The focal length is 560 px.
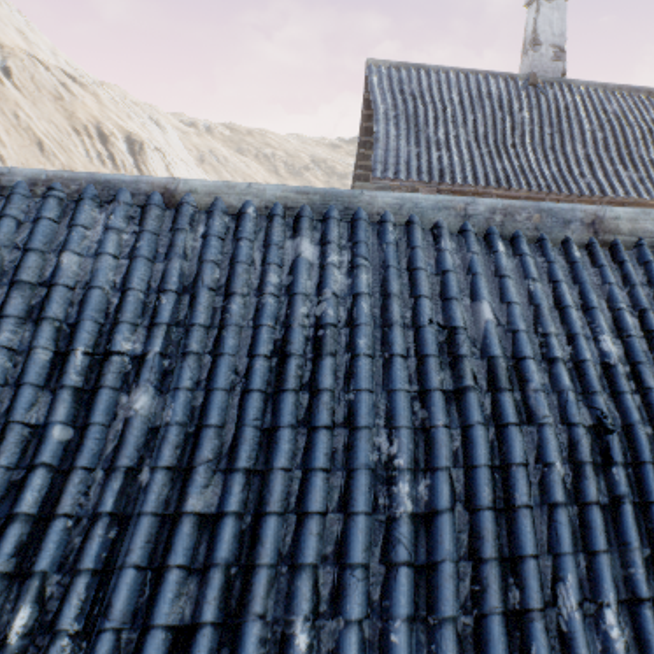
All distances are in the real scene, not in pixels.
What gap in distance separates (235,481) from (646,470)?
7.07ft

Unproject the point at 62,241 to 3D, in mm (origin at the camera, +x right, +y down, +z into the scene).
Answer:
(-1532, -536, 3491)

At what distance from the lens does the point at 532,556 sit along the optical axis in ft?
9.26

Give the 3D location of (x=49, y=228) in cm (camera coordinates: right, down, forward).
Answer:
(-160, -61, 349)

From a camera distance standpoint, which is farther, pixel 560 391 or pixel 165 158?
pixel 165 158

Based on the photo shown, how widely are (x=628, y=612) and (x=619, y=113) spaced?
1321 centimetres

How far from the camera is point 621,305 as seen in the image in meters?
3.46

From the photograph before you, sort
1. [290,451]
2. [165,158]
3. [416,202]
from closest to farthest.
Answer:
1. [290,451]
2. [416,202]
3. [165,158]

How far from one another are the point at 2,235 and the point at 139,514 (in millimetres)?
1786

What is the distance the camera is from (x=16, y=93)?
6219 centimetres

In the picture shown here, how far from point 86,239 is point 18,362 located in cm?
77

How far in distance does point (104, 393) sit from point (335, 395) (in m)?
1.17

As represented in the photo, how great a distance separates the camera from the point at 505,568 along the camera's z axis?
9.36 ft

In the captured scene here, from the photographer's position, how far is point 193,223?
358 centimetres

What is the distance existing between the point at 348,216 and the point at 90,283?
1.56m

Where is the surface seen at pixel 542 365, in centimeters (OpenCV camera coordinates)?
(129, 22, 328)

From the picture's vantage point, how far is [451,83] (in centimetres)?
1259

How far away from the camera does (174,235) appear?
351cm

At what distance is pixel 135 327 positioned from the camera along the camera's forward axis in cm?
329

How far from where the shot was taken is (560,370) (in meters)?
3.22

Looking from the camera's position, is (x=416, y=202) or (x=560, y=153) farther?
(x=560, y=153)

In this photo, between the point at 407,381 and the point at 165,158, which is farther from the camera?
the point at 165,158

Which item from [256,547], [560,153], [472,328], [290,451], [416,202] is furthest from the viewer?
[560,153]
